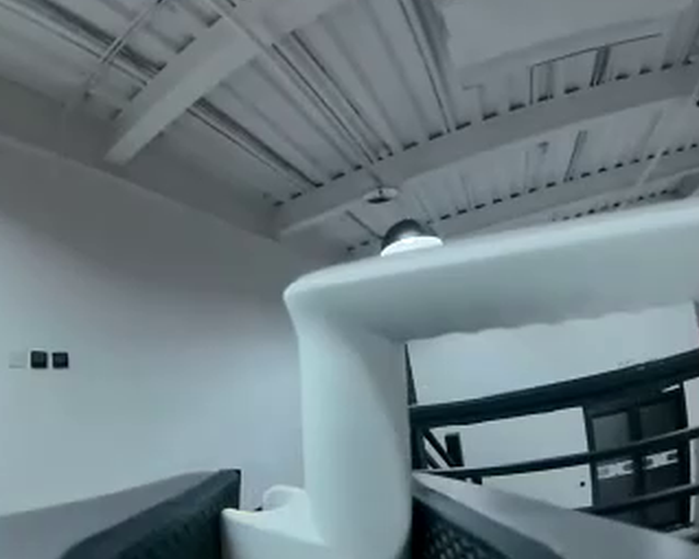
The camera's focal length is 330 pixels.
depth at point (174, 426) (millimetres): 1913
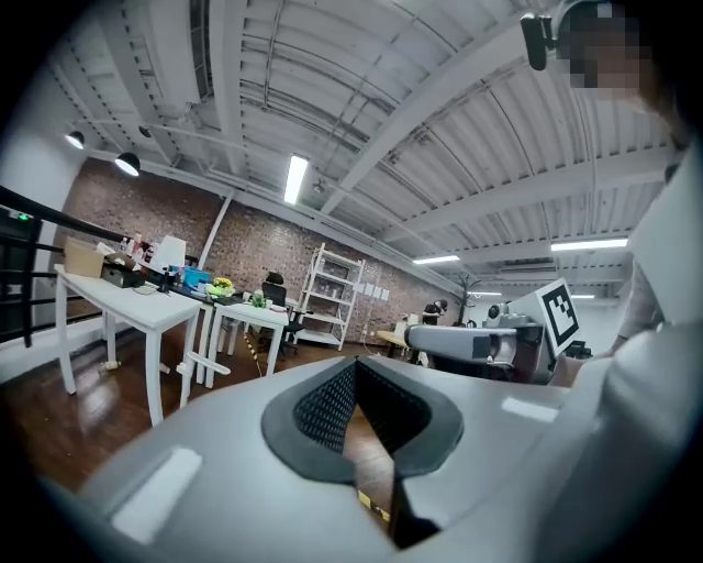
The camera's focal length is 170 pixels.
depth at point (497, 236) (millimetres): 2771
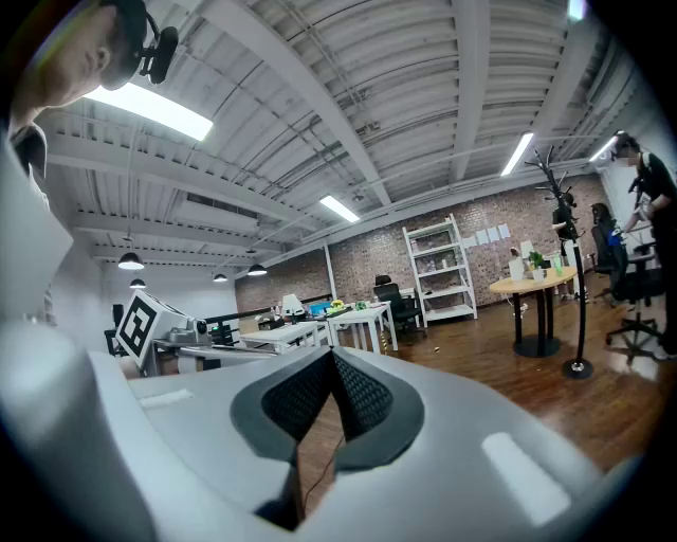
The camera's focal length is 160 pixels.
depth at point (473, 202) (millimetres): 2854
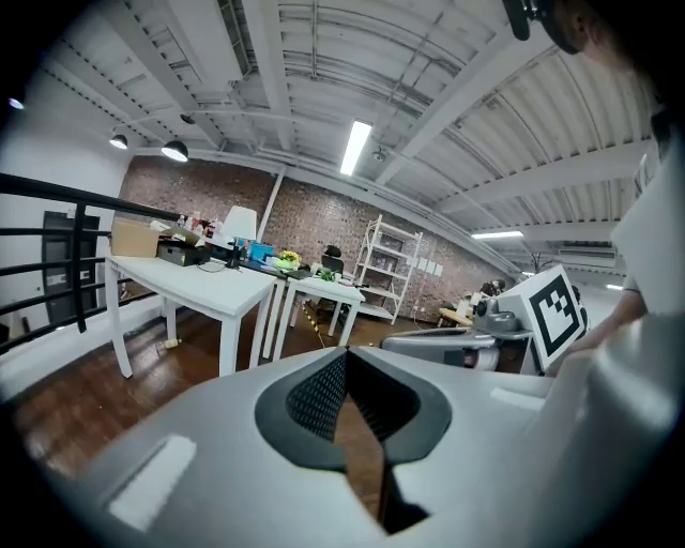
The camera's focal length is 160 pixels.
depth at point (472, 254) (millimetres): 4258
